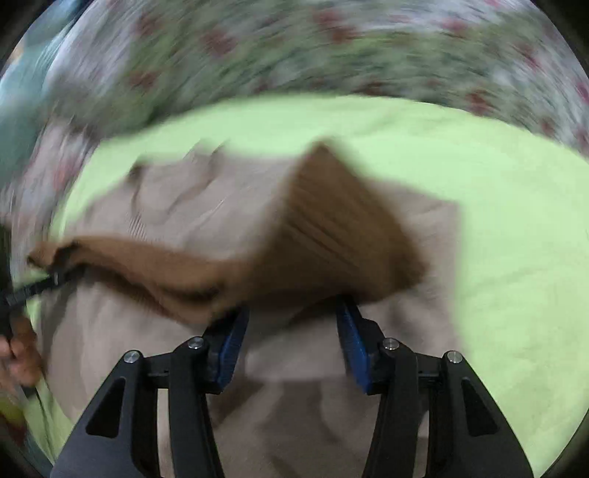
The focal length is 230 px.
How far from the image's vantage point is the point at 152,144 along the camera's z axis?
26.1 centimetres

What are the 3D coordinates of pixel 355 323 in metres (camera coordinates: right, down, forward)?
(0.027, 0.036, 0.092)

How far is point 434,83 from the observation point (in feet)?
0.578

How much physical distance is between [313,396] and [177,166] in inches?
9.21

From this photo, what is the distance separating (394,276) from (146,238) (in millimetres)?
205

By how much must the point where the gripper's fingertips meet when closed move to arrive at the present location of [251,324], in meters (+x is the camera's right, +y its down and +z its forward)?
(-0.026, 0.013, -0.005)

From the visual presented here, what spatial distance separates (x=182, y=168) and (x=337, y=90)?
0.199 meters

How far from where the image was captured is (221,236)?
0.532ft

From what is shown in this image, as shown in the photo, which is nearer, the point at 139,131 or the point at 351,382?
the point at 351,382

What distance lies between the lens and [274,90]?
0.243 meters

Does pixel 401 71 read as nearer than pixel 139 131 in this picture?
Yes

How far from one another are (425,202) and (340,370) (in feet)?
0.378

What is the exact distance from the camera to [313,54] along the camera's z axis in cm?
19.0

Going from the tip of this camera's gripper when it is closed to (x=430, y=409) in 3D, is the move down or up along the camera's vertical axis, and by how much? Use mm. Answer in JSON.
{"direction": "down", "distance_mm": 29}

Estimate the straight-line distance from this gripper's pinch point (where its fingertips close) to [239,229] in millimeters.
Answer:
69

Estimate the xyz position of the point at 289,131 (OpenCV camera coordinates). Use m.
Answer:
(-0.004, -0.107, 0.203)

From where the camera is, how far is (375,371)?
68mm

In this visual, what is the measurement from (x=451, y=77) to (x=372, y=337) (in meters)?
0.288

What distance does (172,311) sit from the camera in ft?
0.411

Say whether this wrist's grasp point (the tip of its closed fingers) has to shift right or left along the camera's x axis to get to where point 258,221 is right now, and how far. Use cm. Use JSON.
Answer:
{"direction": "left", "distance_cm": 2.6}

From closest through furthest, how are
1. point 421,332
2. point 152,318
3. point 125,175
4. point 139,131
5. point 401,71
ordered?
1. point 421,332
2. point 152,318
3. point 401,71
4. point 125,175
5. point 139,131

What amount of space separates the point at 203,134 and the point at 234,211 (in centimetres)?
13.7

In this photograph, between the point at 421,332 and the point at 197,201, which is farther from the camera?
the point at 197,201

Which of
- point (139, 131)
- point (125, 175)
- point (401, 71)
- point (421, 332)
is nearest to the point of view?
point (421, 332)

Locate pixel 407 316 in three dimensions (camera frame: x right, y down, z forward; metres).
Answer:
(0.061, 0.041, 0.105)

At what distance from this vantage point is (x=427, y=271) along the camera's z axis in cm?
11.0

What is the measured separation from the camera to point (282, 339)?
0.391 feet
